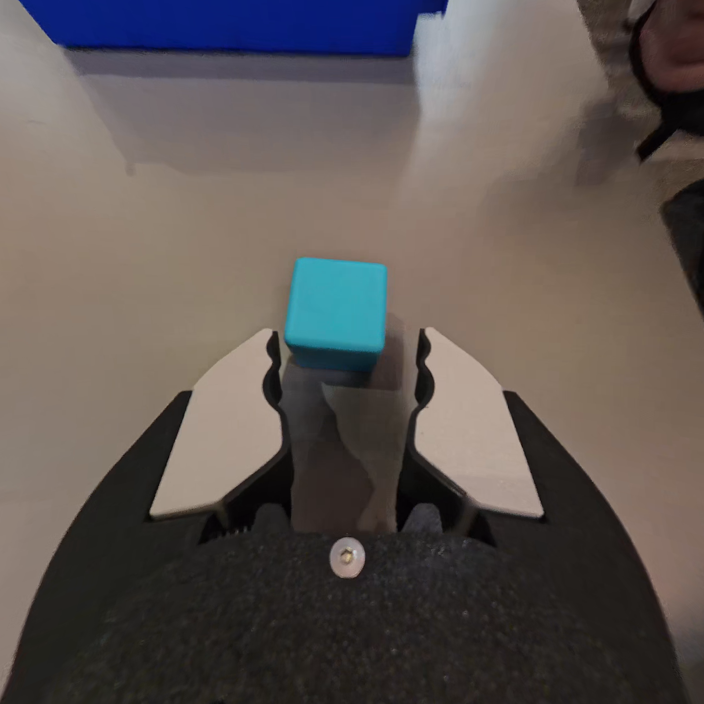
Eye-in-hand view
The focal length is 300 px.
Which sits closer to the camera, the blue bin at 229,26 or the grey table at 152,248, in this frame?
A. the blue bin
B. the grey table
B. the grey table
Depth check: which is nearer the camera, pixel 481,150 or pixel 484,289?
A. pixel 481,150
B. pixel 484,289
B. pixel 484,289
Estimate how far from the lens pixel 413,72 is.
A. 12.9 cm
B. 22.6 cm
B. 22.6 cm
